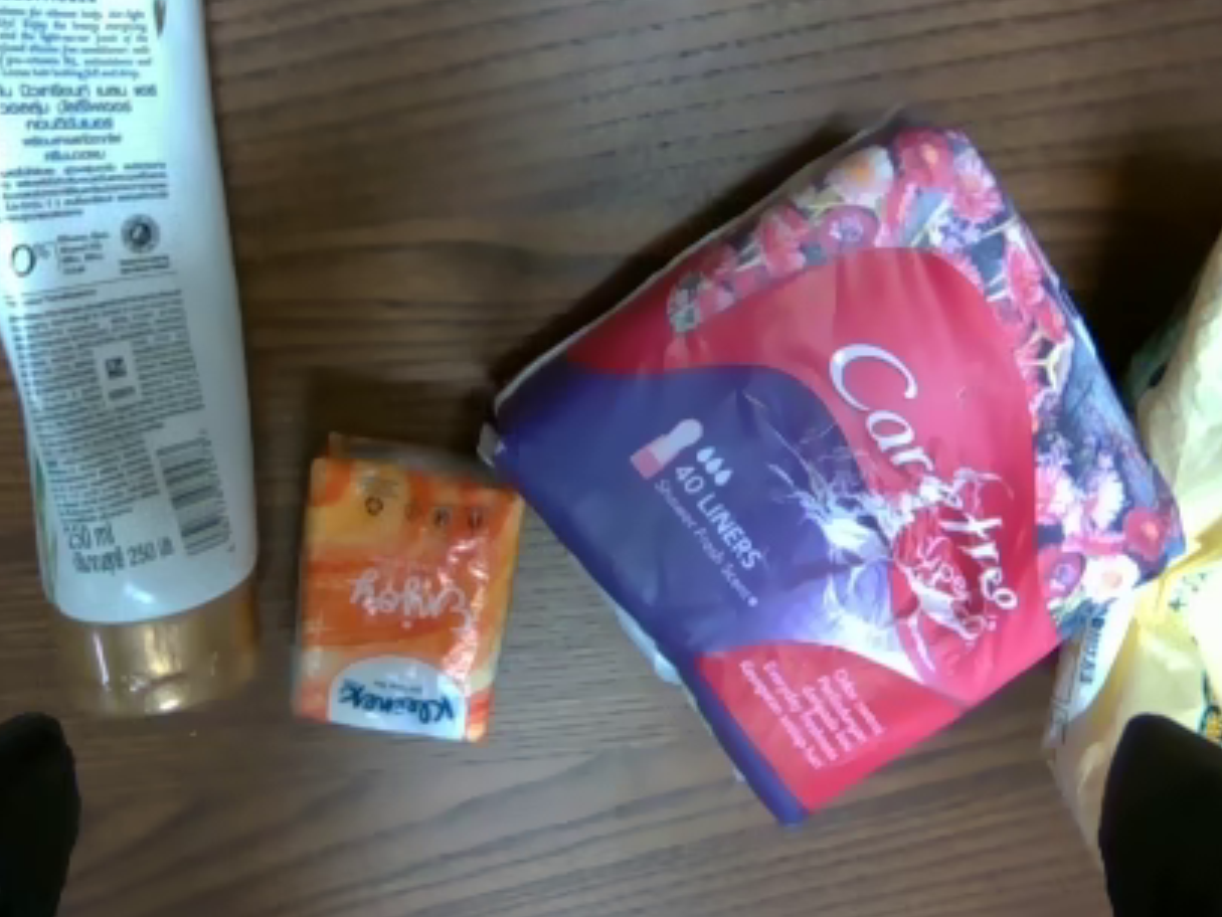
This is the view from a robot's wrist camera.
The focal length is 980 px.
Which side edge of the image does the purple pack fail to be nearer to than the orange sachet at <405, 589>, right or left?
Left.
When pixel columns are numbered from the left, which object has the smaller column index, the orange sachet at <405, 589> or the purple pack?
The orange sachet.
